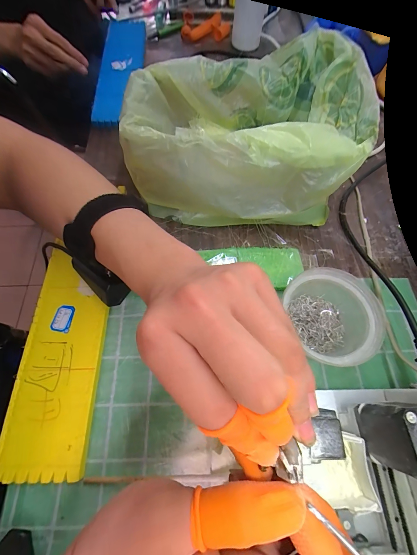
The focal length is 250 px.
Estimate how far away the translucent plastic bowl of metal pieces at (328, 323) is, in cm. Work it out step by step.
Opposite edges: (286, 311), (383, 312)
Actual size ≈ 10.7 cm
Size in pixels = √((383 − 286)² + (312 − 311)²) = 97 px
Depth = focal length × actual size ÷ size in pixels = 250 × 10.7 ÷ 97 = 27.6 cm
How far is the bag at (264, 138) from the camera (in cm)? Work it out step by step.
Opposite edges: (119, 126), (379, 126)
Actual size ≈ 35.2 cm
Size in pixels = 379 − 119 = 260 px
Depth = focal length × actual size ÷ size in pixels = 250 × 35.2 ÷ 260 = 33.8 cm
